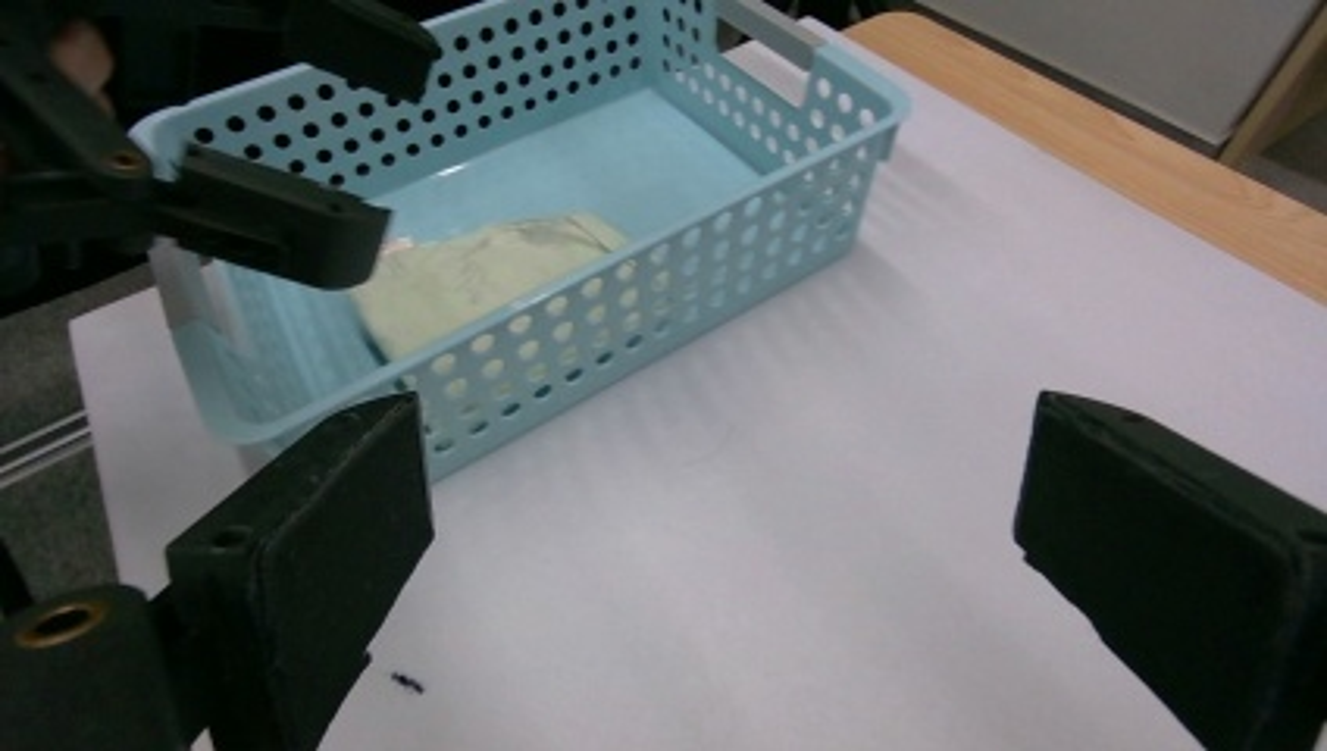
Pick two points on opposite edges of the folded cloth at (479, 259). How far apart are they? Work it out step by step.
Actual size ≈ 11.1 cm
Opposite edges: (368, 315), (573, 213)
Size in pixels = sqrt((573 - 368)^2 + (315 - 213)^2) = 229 px
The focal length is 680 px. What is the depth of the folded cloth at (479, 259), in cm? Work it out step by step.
Depth = focal length * actual size / size in pixels = 680 * 11.1 / 229 = 33.0 cm
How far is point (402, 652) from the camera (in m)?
0.25
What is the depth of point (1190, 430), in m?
0.28
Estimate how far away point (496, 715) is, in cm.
23.2
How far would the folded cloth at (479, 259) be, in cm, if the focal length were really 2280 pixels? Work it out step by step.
Depth = focal length * actual size / size in pixels = 2280 * 11.1 / 229 = 110.5 cm
